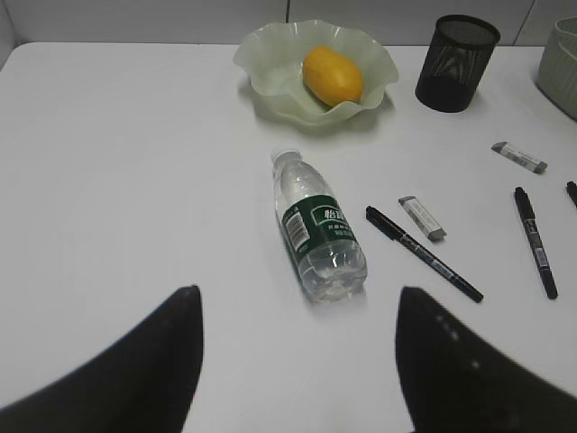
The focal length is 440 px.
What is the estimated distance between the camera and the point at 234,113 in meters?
0.560

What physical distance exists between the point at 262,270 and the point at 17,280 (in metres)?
0.207

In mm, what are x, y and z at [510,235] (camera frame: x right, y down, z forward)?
(224, 36, 452)

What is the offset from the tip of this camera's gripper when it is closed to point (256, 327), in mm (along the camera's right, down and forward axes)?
(-29, 68, 244)

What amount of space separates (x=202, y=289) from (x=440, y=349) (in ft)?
1.039

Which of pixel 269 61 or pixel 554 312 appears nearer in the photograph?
pixel 554 312

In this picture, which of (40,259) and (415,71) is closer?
(40,259)

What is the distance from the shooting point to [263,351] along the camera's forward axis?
1.149 ft

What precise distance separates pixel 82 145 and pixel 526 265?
1.569 feet

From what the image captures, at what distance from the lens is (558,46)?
58.6cm

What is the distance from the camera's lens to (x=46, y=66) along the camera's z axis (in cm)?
60.0

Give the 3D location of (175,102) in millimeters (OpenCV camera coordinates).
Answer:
(-144, -125, 566)

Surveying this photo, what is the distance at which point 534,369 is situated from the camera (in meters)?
0.357

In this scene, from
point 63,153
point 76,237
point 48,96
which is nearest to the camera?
point 76,237

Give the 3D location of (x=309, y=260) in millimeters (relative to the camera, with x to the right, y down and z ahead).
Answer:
(17, 48, 357)

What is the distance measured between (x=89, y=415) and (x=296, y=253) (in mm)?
311

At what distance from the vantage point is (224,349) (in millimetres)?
349

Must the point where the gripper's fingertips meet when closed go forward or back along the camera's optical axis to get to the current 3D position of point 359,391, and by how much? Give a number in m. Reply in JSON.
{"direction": "forward", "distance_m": 0.215}

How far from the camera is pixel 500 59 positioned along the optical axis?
2.317 ft

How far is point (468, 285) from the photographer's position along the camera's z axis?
1.311 feet

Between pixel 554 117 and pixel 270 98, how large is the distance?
387mm

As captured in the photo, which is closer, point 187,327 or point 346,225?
point 187,327

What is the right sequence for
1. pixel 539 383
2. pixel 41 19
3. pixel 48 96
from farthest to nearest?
pixel 41 19, pixel 48 96, pixel 539 383

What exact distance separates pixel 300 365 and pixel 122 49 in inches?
20.53

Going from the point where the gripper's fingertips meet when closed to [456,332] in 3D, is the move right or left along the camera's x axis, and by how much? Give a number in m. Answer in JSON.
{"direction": "right", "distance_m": 0.032}

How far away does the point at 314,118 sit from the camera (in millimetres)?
529

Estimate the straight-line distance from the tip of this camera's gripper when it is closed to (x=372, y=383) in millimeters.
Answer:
251
